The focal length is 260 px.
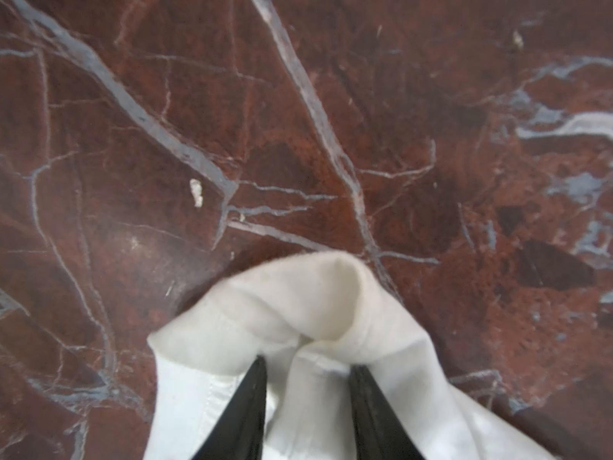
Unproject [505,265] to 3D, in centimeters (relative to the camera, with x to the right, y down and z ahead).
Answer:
(6.7, 1.1, 8.6)

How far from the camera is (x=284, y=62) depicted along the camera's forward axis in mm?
78

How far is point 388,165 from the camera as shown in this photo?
0.08m

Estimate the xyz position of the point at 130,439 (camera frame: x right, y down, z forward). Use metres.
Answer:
(-0.076, 0.084, 0.112)

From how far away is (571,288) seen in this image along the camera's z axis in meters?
0.09

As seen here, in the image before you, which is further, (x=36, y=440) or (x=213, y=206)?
(x=36, y=440)

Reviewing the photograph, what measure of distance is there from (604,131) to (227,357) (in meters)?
0.14

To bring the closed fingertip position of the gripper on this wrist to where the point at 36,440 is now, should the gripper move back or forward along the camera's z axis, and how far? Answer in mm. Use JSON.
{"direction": "forward", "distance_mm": 21}

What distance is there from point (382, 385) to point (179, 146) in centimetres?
10.1

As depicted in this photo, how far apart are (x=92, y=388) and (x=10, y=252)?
0.192ft

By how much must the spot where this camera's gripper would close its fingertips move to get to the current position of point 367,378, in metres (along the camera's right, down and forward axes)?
(0.020, -0.007, -0.013)

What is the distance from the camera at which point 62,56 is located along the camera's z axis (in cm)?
8.1

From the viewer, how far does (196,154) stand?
0.278 feet

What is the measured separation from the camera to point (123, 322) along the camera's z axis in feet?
0.33

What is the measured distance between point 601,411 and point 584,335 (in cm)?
3.2

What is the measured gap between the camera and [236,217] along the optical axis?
0.09 m

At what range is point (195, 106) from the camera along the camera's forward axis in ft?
0.27

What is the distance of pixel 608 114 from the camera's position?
0.07 meters

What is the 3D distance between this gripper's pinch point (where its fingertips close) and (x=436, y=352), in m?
0.05

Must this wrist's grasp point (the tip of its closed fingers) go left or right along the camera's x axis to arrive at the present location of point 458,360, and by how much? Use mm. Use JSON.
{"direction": "right", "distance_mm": 56}

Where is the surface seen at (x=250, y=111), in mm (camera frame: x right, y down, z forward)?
(-18, -35, 81)

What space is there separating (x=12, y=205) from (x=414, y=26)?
0.14 metres

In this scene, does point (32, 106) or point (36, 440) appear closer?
point (32, 106)
